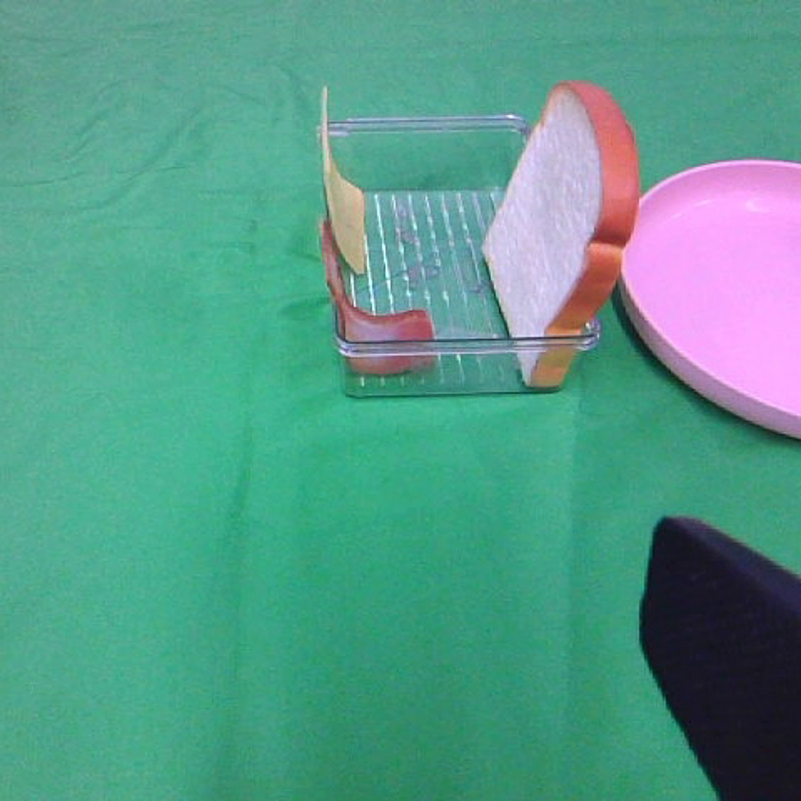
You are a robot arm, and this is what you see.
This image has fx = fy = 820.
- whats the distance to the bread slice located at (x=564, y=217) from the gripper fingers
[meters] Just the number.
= 0.322
